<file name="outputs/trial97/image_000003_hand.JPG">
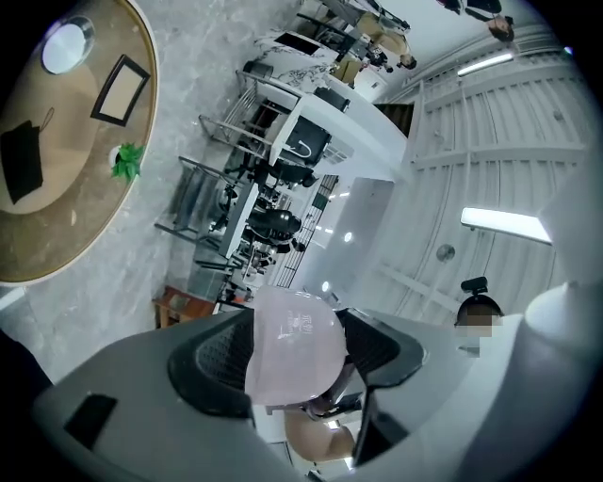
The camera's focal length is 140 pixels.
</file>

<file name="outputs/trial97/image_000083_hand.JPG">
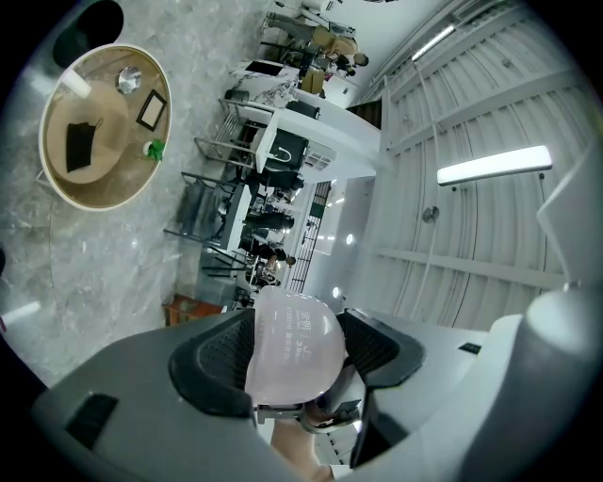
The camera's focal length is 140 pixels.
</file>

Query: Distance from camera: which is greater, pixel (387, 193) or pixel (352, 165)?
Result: My answer is pixel (352, 165).
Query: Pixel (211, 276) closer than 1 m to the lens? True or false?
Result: False
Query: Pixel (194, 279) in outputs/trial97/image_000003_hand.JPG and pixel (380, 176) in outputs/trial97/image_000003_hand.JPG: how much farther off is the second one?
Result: Something like 1.87 m.
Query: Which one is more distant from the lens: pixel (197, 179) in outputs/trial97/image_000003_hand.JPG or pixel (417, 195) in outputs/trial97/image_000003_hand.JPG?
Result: Pixel (417, 195) in outputs/trial97/image_000003_hand.JPG lies farther out.
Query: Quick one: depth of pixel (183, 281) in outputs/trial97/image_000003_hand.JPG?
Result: Roughly 1.53 m.
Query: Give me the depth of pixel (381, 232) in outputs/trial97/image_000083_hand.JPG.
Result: Somewhere near 2.22 m.
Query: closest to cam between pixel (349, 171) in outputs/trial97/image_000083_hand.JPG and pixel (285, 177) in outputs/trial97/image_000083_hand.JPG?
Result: Pretty sure it's pixel (285, 177) in outputs/trial97/image_000083_hand.JPG.
